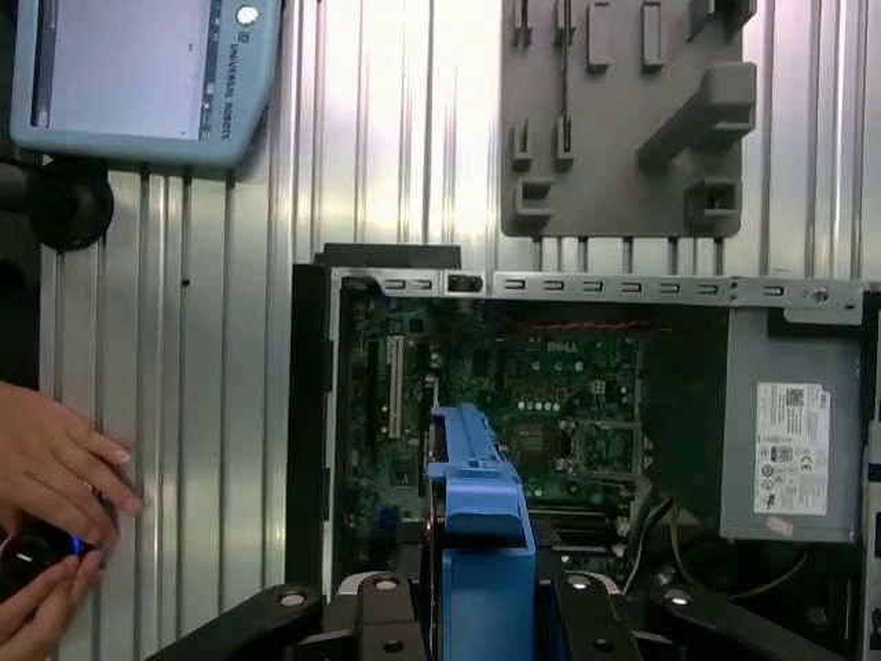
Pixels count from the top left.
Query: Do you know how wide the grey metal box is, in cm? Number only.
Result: 14.7
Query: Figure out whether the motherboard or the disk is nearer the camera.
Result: disk
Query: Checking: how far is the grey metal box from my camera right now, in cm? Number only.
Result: 32.2
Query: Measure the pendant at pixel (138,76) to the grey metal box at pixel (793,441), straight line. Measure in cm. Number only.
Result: 57.1
